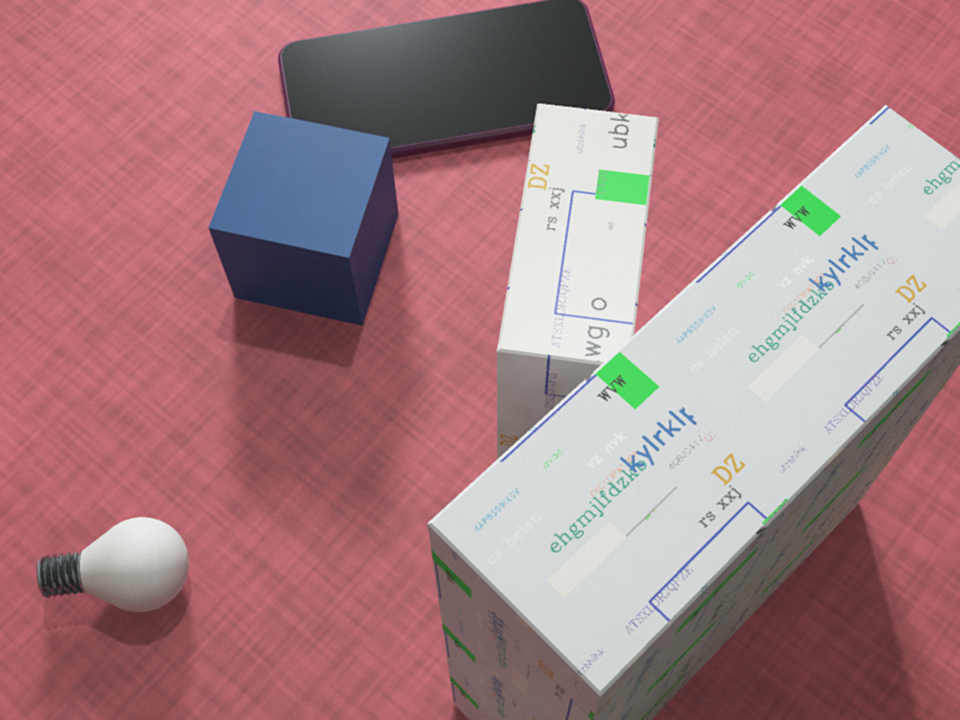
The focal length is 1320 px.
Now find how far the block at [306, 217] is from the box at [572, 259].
0.175m
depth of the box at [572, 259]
0.400m
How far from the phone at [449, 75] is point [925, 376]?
0.337m
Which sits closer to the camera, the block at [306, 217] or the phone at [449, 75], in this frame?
the block
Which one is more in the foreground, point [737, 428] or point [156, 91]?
point [737, 428]
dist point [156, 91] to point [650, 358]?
0.389m
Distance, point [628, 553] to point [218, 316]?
0.320m
